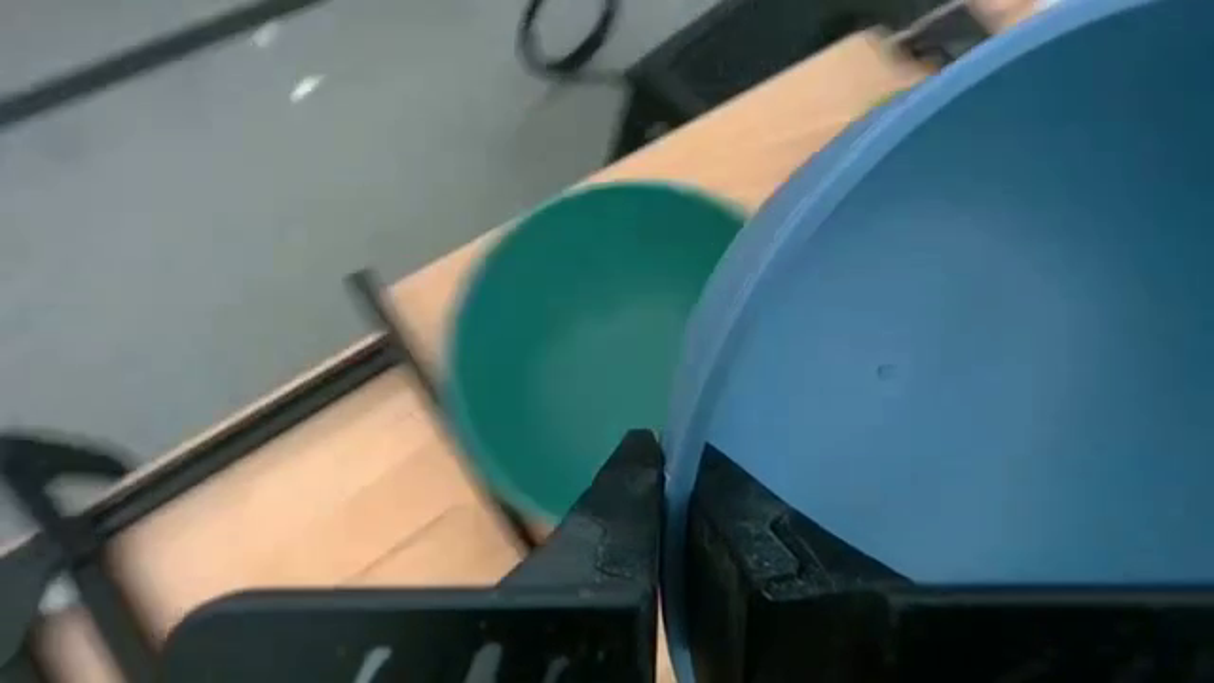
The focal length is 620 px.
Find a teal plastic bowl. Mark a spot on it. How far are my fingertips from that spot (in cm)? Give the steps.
Where the fingertips would meet: at (668, 454), depth ≈ 11.0 cm
Teal plastic bowl: at (588, 281), depth ≈ 28.1 cm
Ahead = object depth - fingertip depth = 28.1 - 11.0 = 17.1 cm
Right of the fingertips ≈ -2.1 cm
Down from the fingertips ≈ -4.9 cm
Total distance = sqrt(ahead^2 + right^2 + down^2) = sqrt(17.1^2 + (-2.1)^2 + (-4.9)^2) = 17.9 cm
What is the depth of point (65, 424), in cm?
115.6
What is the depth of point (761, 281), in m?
0.080
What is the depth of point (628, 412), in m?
0.277
